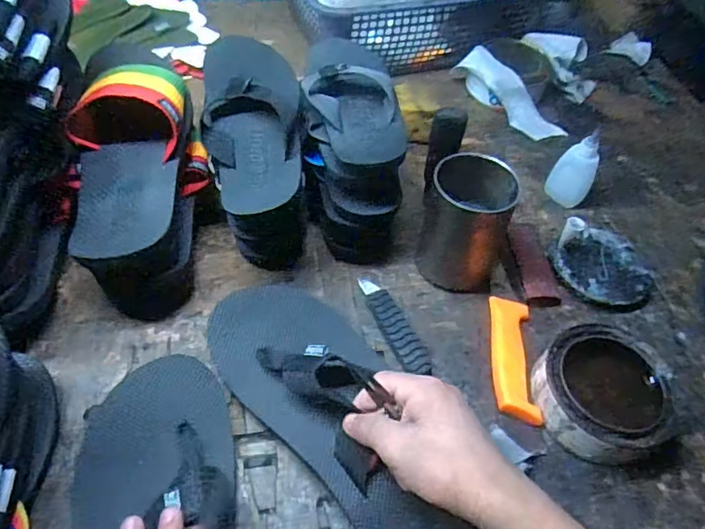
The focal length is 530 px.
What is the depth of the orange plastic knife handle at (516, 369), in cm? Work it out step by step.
Edges: (504, 298), (521, 420)
Actual size ≈ 11.0 cm
Size in the image = sqrt((521 - 504)^2 + (420 - 298)^2) = 123 px
Depth = focal length * actual size / size in the image = 530 * 11.0 / 123 = 47.4 cm
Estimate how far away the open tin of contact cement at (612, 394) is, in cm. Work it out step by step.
Edges: (530, 392), (672, 392)
Actual size ≈ 11.8 cm
Size in the image = 672 - 530 = 142 px
Depth = focal length * actual size / size in the image = 530 * 11.8 / 142 = 44.0 cm
